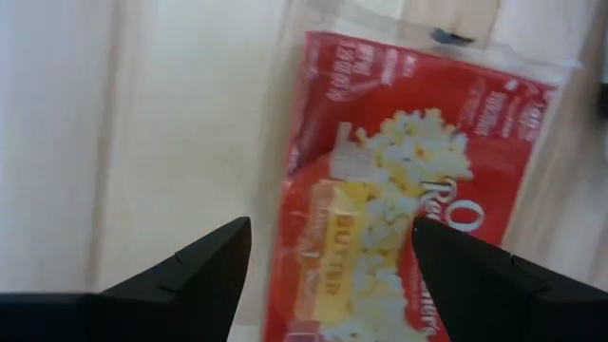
the spot at pixel (181, 260) z-depth (centimetres)	7.1
the spot at pixel (208, 64) z-depth (centimetres)	11.3
the spot at pixel (465, 56) z-depth (centimetres)	12.8
the spot at pixel (247, 114) z-depth (centimetres)	12.0
the spot at pixel (227, 41) z-depth (centimetres)	11.2
the spot at pixel (131, 102) z-depth (centimetres)	11.2
